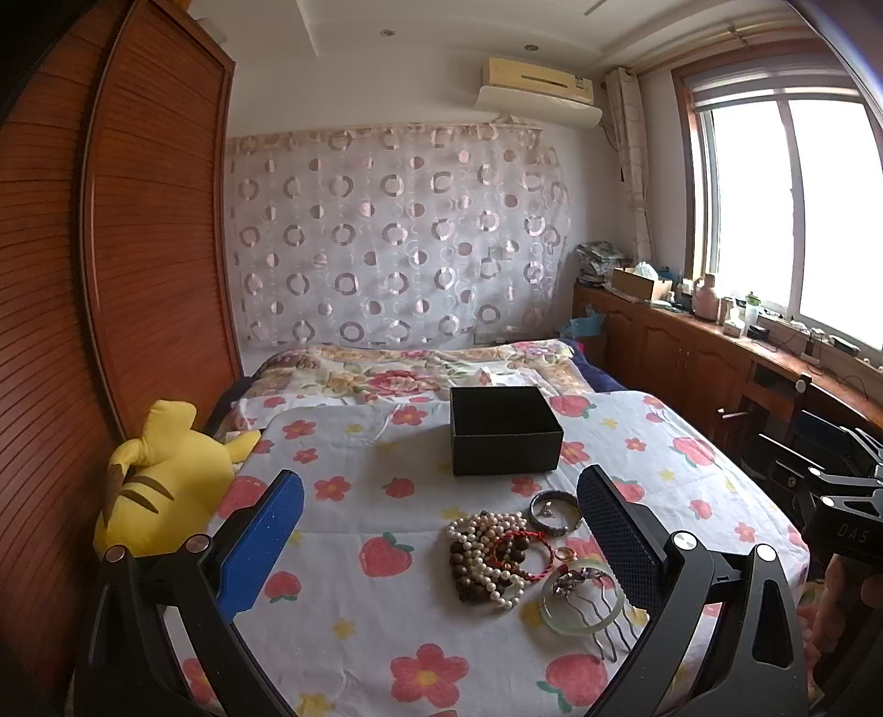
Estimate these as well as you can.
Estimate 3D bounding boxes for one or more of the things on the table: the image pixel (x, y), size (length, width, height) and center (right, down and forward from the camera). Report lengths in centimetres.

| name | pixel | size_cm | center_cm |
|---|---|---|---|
| pearl bead necklace | [472, 538] | [8.4, 7.1, 2.4] | [3.8, 17.1, 25.5] |

